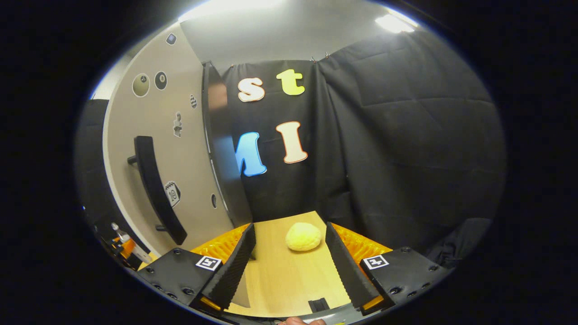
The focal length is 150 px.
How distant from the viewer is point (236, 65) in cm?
81.8

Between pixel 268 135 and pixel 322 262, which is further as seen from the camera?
pixel 268 135

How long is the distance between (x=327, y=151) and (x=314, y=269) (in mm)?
798

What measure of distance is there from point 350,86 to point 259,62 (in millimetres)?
748

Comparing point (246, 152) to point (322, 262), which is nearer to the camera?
point (322, 262)

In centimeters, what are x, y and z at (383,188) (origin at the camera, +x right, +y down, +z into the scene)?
(50.5, 13.5, 65.5)

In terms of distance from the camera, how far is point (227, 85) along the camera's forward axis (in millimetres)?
805

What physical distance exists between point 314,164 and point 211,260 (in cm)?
96.1

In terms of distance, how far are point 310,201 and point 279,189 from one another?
0.252 m

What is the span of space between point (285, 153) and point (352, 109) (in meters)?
0.546

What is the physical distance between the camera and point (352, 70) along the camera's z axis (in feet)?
2.214

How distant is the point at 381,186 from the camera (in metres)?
0.664

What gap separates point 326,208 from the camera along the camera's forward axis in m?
1.007

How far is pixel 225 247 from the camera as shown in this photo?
0.295ft

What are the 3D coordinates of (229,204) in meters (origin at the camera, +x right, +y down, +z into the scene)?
(-0.188, 0.136, 0.409)

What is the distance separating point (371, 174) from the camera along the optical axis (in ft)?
2.337

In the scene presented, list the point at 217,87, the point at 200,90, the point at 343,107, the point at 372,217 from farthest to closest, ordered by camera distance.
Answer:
1. the point at 343,107
2. the point at 372,217
3. the point at 217,87
4. the point at 200,90

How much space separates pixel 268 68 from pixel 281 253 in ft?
4.557

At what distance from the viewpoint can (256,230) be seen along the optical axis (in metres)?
0.787

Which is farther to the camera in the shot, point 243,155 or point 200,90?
point 243,155

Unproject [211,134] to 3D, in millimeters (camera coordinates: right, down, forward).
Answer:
(-218, -99, 352)

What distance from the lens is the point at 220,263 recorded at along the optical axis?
0.205 ft

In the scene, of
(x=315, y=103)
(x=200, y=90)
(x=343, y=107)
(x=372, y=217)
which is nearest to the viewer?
(x=200, y=90)
